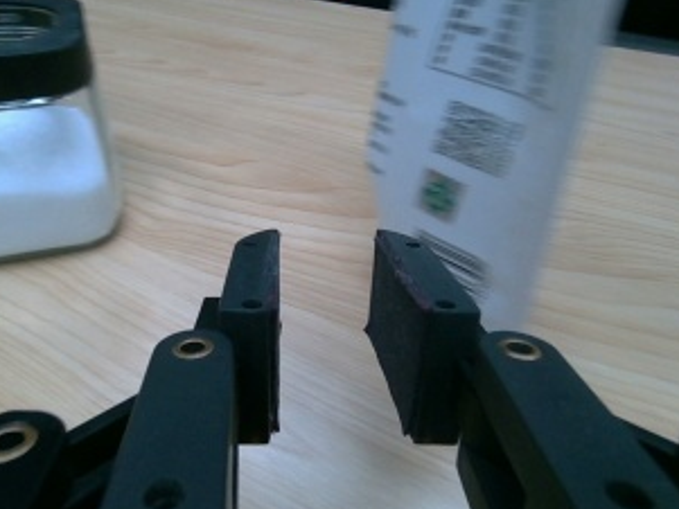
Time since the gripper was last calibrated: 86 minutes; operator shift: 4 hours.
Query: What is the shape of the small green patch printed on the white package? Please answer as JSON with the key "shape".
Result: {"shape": "square"}
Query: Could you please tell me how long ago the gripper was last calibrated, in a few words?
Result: 86 minutes ago
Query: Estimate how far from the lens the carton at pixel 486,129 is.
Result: Looking through the camera, the carton at pixel 486,129 is about 12.9 cm away.
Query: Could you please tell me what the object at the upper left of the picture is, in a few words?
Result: A clear jar with a black lid
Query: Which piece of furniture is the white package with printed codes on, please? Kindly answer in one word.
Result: Table
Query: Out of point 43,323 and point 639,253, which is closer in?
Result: Comparing point 43,323 with point 639,253, the nearer to the camera is point 43,323.
